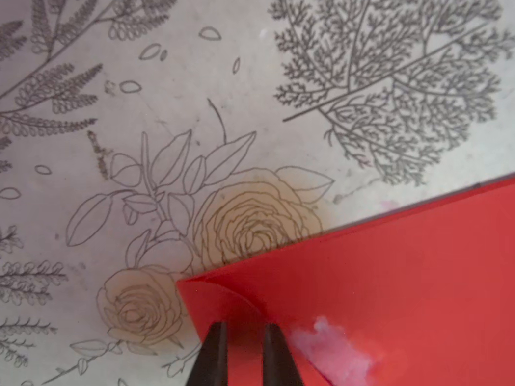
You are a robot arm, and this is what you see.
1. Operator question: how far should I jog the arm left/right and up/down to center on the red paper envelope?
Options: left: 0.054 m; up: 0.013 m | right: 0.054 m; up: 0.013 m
right: 0.054 m; up: 0.013 m
